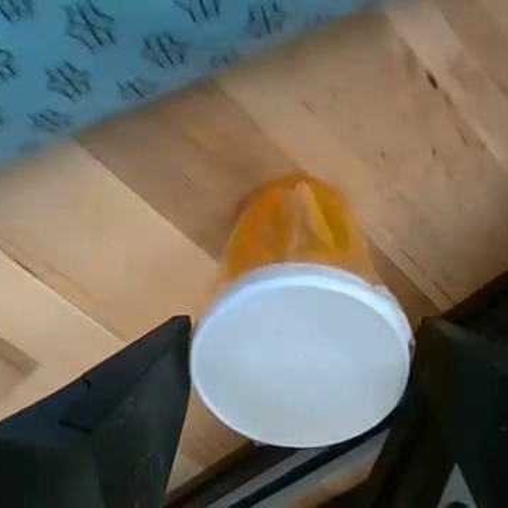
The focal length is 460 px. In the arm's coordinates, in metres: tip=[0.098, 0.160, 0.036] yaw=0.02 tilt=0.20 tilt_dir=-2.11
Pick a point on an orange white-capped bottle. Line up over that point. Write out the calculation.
Orange white-capped bottle: pixel (299, 339)
Going straight down, the gripper lands at: (314, 335)
Error right in the picture ~ -0.003 m
Error up in the picture ~ 0.009 m
Picture right, in the arm's axes = (cos(yaw), sin(yaw)) = (cos(0.02), sin(0.02)) = (1.000, 0.020)
Picture up, in the arm's axes = (-sin(yaw), cos(yaw)) = (-0.020, 1.000)
Move = error right * picture right + error up * picture up = -0.003 * (1.000, 0.020) + 0.009 * (-0.020, 1.000) = (-0.003, 0.009) m
Goal = tip + move = (0.098, 0.160) + (-0.003, 0.009) = (0.095, 0.169) m
Distance to move = sqrt((-0.003)**2 + 0.009**2) = 0.009 m
Lined up to begin with (within 0.02 m)? 0.009 < 0.02, so yes
